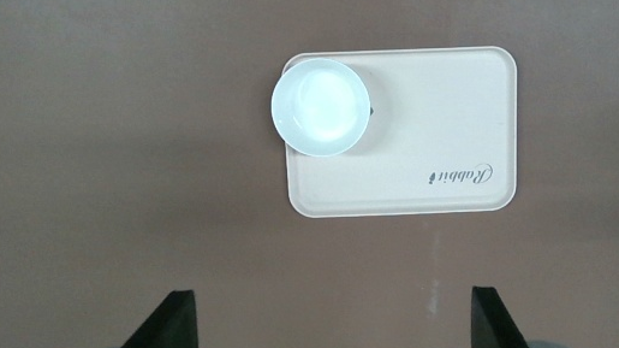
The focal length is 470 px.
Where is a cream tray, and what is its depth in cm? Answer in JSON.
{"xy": [458, 114], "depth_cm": 61.8}
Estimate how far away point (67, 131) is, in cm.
61.9
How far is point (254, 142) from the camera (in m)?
0.623
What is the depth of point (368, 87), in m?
0.613
